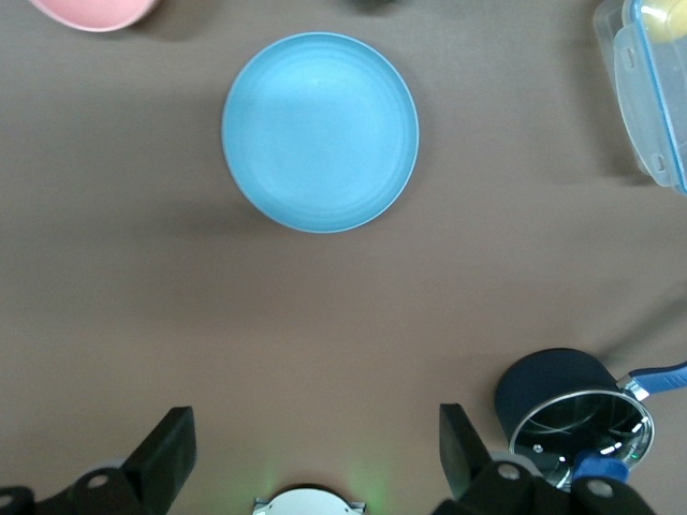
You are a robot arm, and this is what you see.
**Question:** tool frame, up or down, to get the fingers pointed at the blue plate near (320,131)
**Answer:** Move the gripper up.

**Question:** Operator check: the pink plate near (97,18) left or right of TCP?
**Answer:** From what I can see, left.

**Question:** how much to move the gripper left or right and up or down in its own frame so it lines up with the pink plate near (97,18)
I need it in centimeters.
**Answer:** Move 21.2 centimeters left and 25.2 centimeters up.

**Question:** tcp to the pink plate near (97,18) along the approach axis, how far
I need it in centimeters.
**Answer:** Estimated 24.2 centimeters.

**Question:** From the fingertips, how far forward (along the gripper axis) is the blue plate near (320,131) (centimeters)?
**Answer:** The blue plate near (320,131): 29.5 centimeters.

